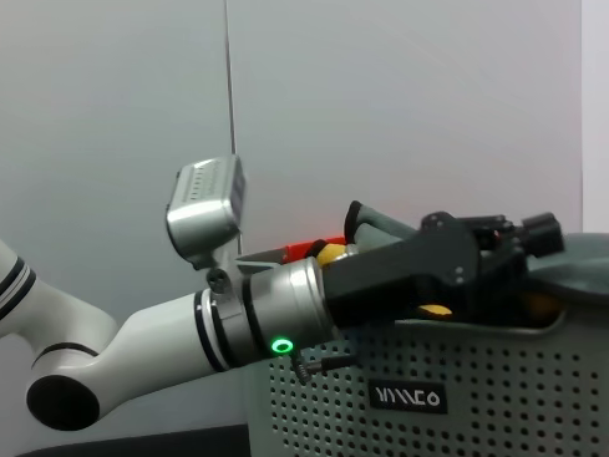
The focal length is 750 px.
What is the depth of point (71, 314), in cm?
51.6
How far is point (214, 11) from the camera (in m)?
0.733
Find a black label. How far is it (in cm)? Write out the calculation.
Pixel: (419, 397)
Endpoints: (369, 394), (446, 399)
Apparent span = √((446 − 369)² + (399 − 394)²) = 77 px
Real span ≈ 5.5 cm
Distance = focal length × real span / apparent span = 750 × 5.5 / 77 = 53.6 cm
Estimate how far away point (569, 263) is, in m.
0.470
